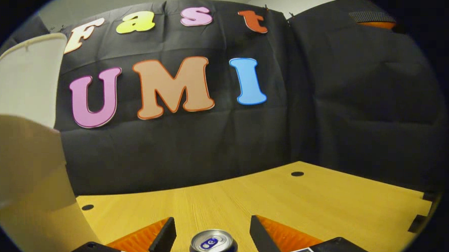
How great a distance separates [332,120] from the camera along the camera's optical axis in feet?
2.32

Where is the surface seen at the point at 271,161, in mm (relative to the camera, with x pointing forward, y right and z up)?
(759, 239, -199)

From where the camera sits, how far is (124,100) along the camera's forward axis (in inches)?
21.82

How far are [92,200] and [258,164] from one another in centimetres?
77.8

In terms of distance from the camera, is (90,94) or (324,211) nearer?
(324,211)

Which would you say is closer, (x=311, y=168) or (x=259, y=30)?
(x=311, y=168)

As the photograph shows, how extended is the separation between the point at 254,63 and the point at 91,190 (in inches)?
41.62

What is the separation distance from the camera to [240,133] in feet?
2.32

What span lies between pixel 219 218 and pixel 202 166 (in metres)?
0.34

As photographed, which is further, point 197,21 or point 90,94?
point 197,21

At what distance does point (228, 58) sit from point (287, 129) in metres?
0.50

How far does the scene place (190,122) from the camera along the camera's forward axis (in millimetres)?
644

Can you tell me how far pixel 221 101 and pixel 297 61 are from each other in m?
0.55

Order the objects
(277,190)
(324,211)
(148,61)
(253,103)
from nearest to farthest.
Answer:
(324,211)
(277,190)
(148,61)
(253,103)

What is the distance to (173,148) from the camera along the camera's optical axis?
618mm

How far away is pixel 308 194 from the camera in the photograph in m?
0.39

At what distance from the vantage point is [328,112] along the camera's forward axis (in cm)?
72.7

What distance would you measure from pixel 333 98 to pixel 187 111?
29.36 inches

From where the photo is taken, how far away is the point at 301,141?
0.77m

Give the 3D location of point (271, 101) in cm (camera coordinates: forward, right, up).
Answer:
(76.4, 23.1, 13.9)

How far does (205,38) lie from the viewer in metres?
0.67

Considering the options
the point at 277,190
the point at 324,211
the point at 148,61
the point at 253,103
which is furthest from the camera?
the point at 253,103

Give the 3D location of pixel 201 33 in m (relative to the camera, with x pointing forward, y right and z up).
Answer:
(0.670, -0.099, 0.538)
